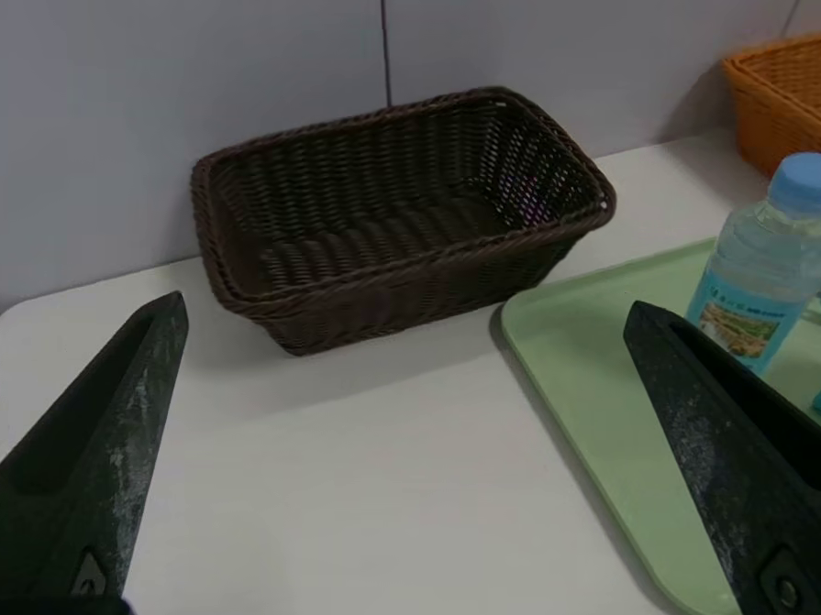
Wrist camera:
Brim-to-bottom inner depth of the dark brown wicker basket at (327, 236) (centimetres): 9.4
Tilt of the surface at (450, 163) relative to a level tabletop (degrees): 80
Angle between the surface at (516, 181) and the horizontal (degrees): 72
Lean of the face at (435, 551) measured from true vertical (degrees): 90
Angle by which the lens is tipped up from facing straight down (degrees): 44
